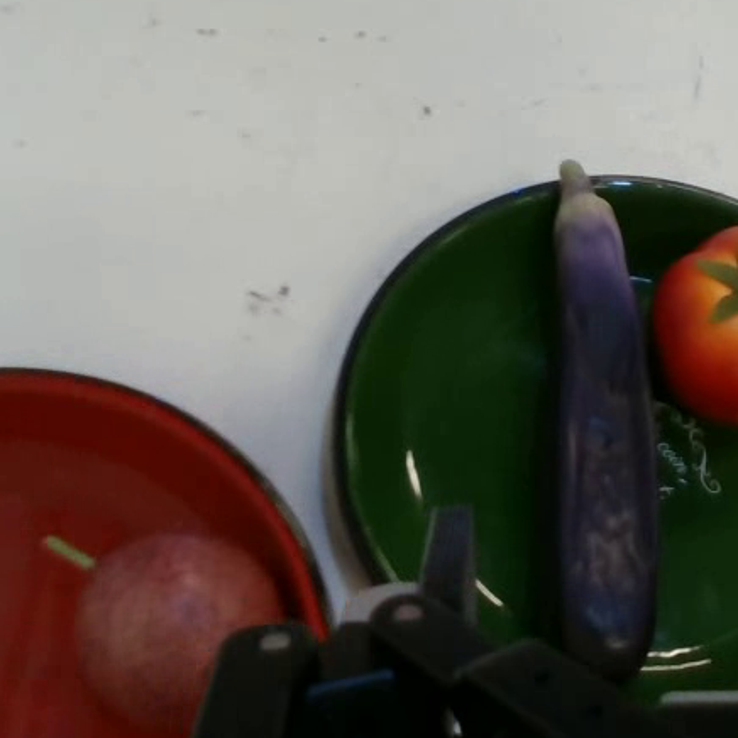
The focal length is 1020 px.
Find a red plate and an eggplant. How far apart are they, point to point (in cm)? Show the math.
Red plate: pixel (80, 459), depth ≈ 37.3 cm
Eggplant: pixel (606, 473), depth ≈ 35.7 cm
Offset across the image ≈ 18.9 cm
Depth offset = 37.3 − 35.7 = 1.6 cm
Straight-line distance = √(offset across the image² + depth offset²) = √(18.9² + 1.6²) = 19.0 cm
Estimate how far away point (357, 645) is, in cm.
12.8
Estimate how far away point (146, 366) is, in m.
0.411
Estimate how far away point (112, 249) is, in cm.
43.7
